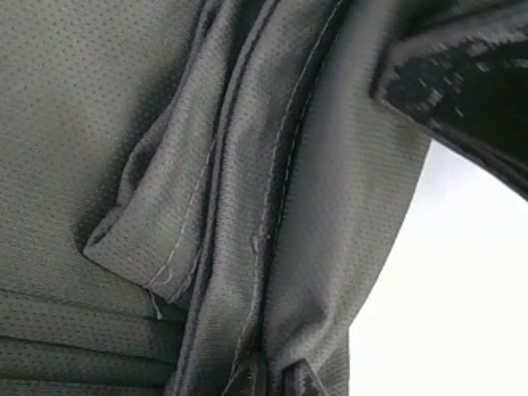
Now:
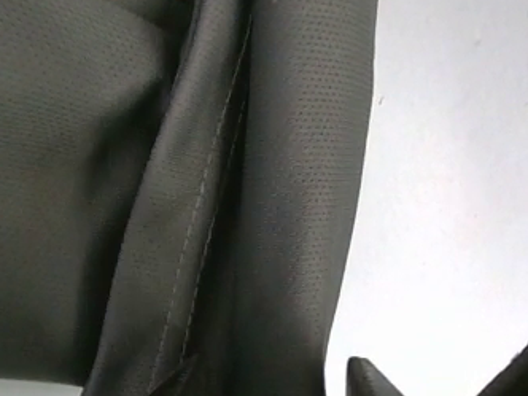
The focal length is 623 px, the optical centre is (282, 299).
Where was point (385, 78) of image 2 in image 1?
[369, 354]
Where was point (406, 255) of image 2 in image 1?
out of view
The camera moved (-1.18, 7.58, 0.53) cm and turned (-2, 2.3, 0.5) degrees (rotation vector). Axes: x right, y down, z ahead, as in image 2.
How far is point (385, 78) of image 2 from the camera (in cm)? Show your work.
In image 1: (369, 354)
Lens distortion: small
With the camera's turn undone = (369, 354) rotated by (2, -2.3, -0.5) degrees = (344, 331)
Disparity in y = 331 - 78 = 253 px
Pixels from centre = 331 - 299 = 32 px
Depth = (focal length * move down - pixels from centre * move ahead) / disparity = (623 * 7.58 - 32 * 0.53) / 253 = (4722.34 - 16.96) / 253 = 4705.38 / 253 = 18.6 cm
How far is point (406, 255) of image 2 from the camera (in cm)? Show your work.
In image 1: out of view, so can't triangulate
Depth ~ 21.1 cm
